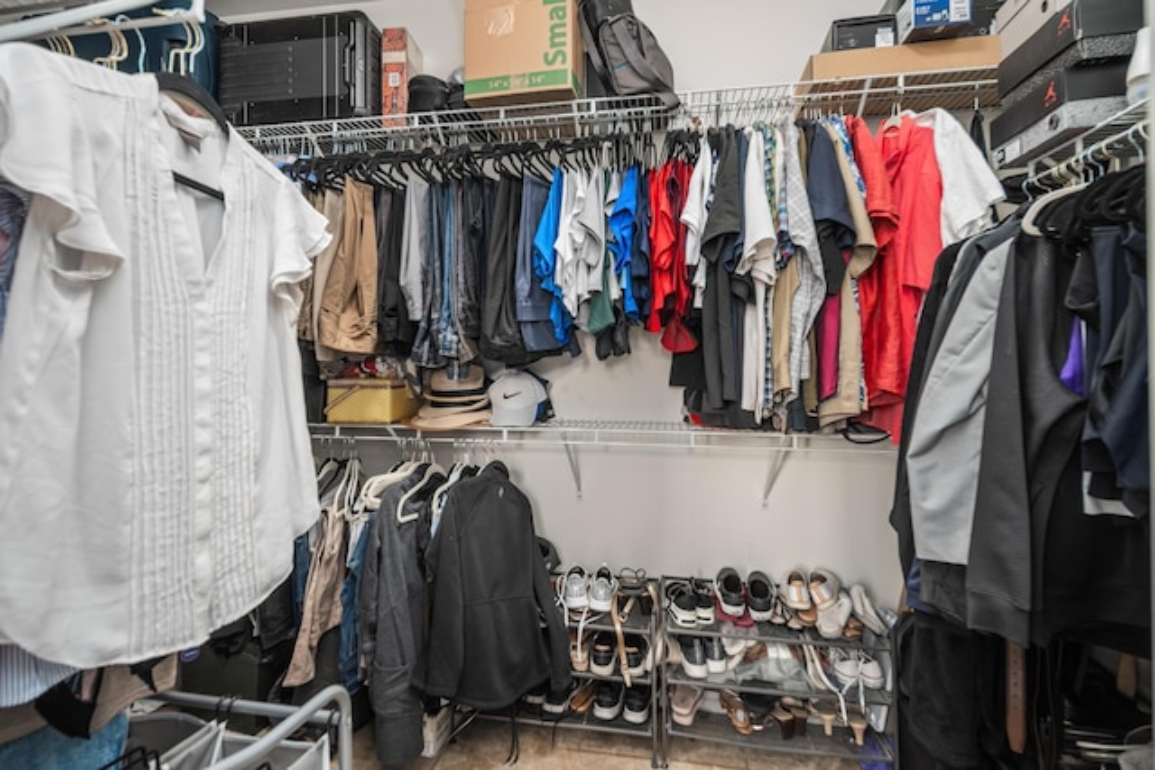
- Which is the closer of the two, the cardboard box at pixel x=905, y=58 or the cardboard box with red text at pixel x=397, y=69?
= cardboard box
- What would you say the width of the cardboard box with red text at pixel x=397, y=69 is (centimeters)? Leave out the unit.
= 13
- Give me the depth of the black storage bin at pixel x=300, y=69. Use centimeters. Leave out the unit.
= 195
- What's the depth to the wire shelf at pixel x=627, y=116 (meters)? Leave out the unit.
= 1.91
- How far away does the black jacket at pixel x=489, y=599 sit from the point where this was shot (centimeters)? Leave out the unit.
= 172
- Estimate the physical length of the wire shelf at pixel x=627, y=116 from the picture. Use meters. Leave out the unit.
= 2.47
